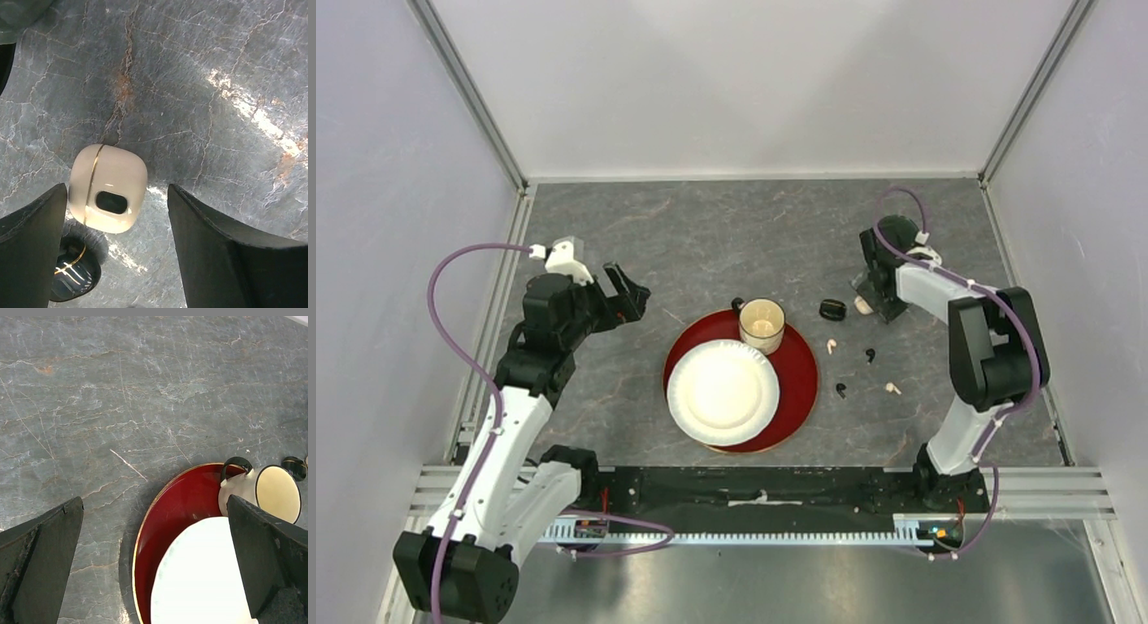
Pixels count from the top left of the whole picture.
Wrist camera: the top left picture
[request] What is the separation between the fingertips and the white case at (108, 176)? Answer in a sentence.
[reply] The separation between the fingertips and the white case at (108, 176) measures 1.6 cm.
